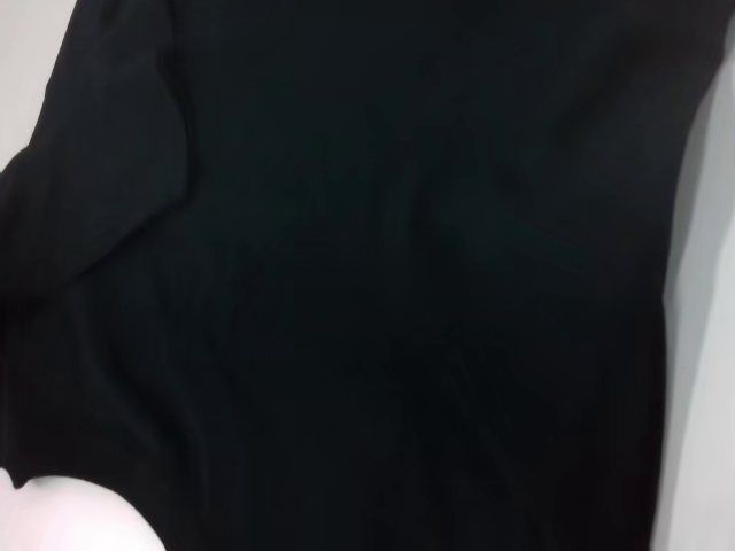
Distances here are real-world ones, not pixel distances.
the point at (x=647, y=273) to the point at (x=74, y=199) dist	37.1 centimetres.
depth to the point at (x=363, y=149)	33.0 centimetres.
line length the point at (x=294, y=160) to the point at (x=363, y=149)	4.3 centimetres.
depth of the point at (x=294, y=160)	35.5 centimetres.
